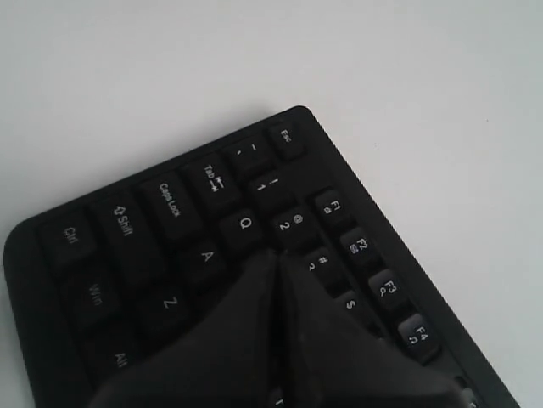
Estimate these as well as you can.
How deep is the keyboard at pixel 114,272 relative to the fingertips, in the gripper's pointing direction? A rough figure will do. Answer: Approx. 3 cm
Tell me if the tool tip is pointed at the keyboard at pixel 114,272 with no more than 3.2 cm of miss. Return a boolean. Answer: False
